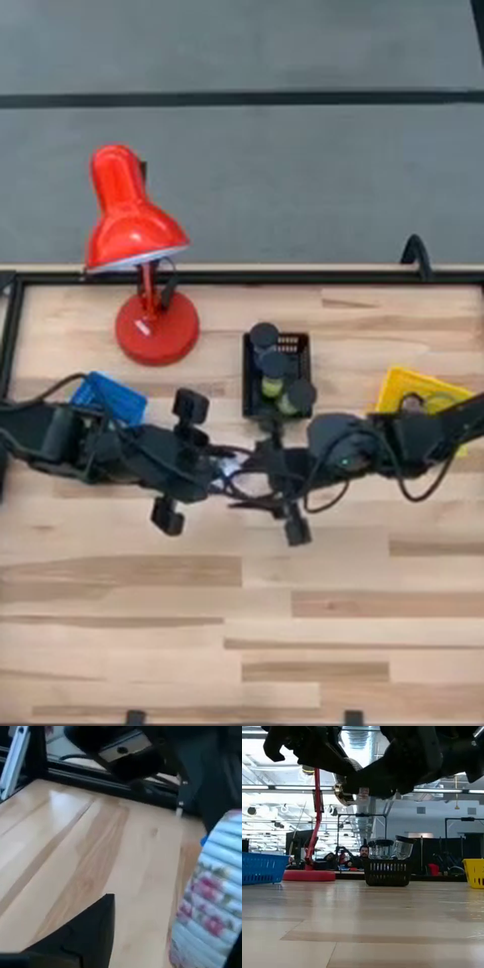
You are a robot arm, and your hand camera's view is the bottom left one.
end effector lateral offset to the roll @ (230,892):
Right: 1.8 cm
